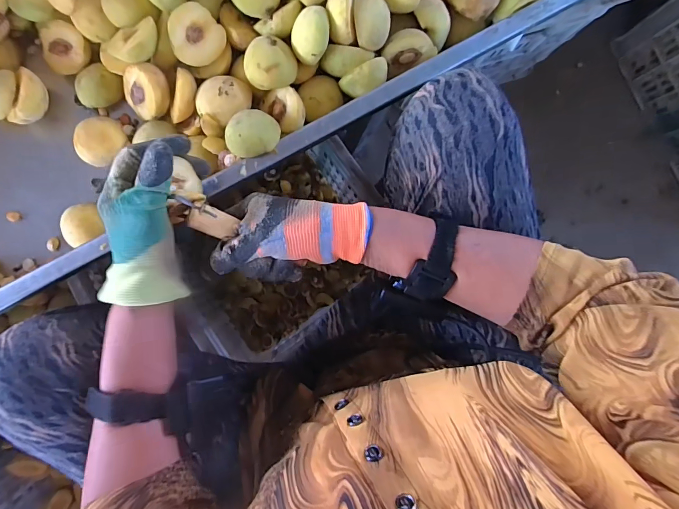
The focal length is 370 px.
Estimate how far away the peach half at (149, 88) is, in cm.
44.5
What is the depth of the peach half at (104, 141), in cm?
45.7
